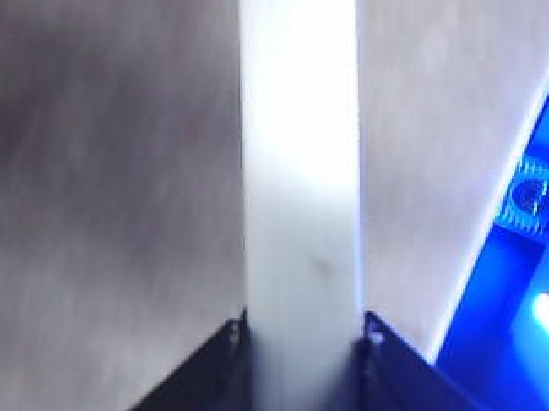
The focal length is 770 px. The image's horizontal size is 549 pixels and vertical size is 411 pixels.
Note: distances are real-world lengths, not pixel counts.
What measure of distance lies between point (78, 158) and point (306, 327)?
0.406ft

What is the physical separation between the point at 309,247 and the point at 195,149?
0.351 feet

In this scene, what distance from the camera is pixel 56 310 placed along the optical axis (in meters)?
0.222

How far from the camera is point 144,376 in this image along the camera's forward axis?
0.726 ft

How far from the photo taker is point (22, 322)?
22.3 centimetres

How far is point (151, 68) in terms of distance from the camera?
0.714 ft

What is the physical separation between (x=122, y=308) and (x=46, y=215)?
0.112 ft

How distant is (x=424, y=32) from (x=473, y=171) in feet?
0.135

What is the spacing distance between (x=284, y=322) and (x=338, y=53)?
0.042 meters

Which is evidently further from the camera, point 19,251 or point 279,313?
point 19,251

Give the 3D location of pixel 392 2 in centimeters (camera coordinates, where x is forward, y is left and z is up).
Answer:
(21.2, -3.3, 5.7)

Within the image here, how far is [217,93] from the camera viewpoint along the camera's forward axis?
0.217 m

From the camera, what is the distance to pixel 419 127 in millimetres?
213

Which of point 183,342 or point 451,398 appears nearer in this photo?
point 451,398

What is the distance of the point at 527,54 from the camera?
0.210 m

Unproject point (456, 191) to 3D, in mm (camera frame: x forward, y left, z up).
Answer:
(213, -51, 4)

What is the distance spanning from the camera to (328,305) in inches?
4.60

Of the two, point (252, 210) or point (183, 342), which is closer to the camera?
point (252, 210)

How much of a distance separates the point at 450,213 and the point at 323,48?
10.9cm

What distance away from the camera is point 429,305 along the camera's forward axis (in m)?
0.215

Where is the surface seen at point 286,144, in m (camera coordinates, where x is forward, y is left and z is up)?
(0.117, -0.002, 0.009)
